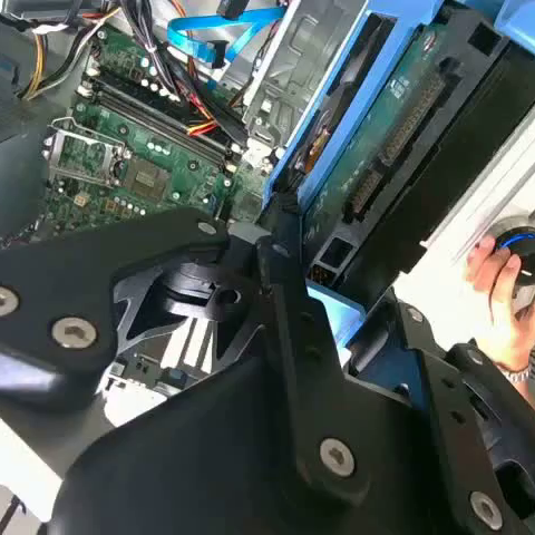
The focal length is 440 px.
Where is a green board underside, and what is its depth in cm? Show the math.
Pixel: (381, 122)
Opposite edges: (304, 245), (441, 27)
Size in pixels = sqrt((441 - 304)^2 + (245 - 27)^2) = 257 px
Physical size ≈ 6.8 cm
Depth = focal length * physical size / size in pixels = 440 * 6.8 / 257 = 11.6 cm
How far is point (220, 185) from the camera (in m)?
0.469
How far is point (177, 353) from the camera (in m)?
0.484
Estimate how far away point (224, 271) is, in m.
0.111
